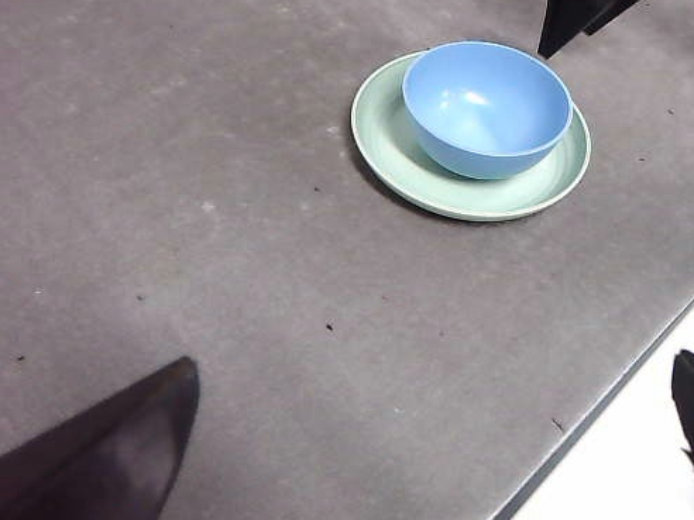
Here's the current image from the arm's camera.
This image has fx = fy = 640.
[INFO] lens-to-green plate seen at <381, 128> distance: 20.9 in
[INFO] the green plate seen at <381, 128> side-to-side offset from the jaws: 1.9 in to the left
